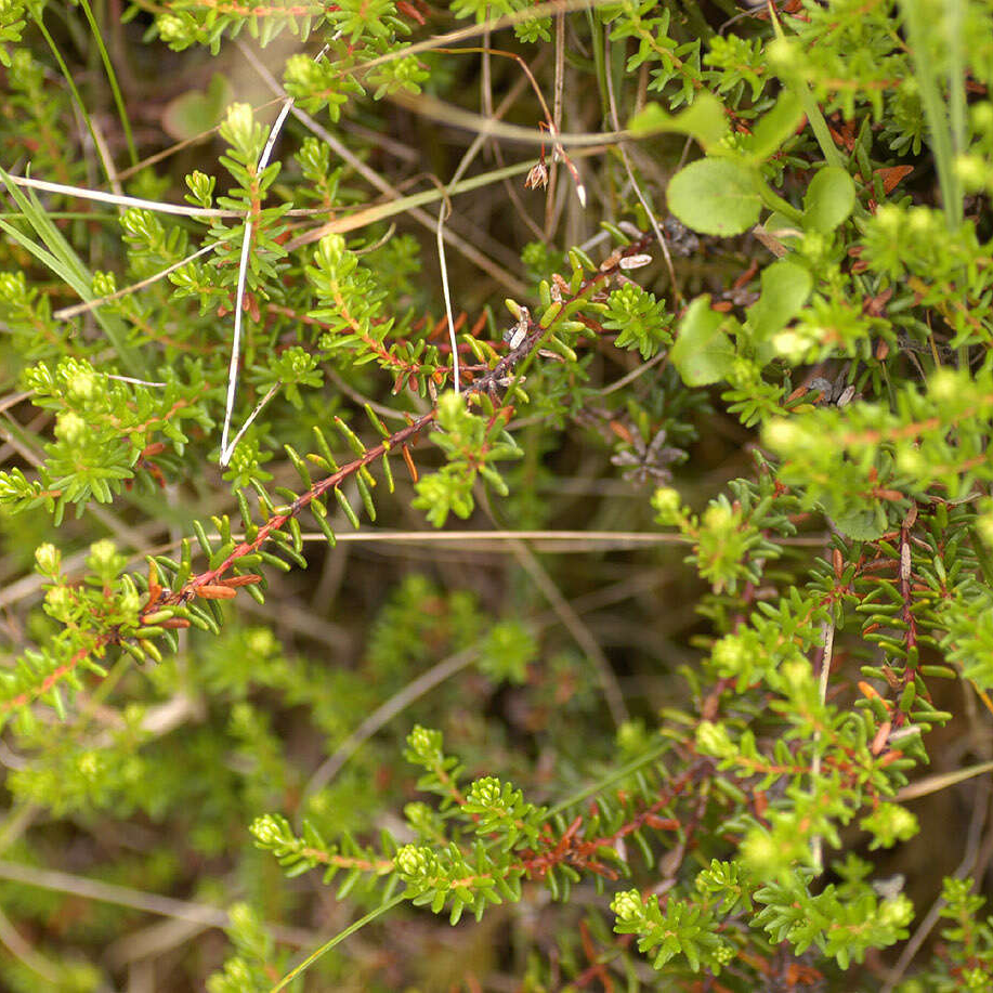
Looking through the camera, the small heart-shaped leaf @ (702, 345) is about 18 centimeters away.
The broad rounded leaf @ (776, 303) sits 18 centimeters from the camera.
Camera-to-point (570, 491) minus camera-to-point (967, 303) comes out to 10 centimeters.
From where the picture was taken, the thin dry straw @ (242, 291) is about 20 centimeters away.
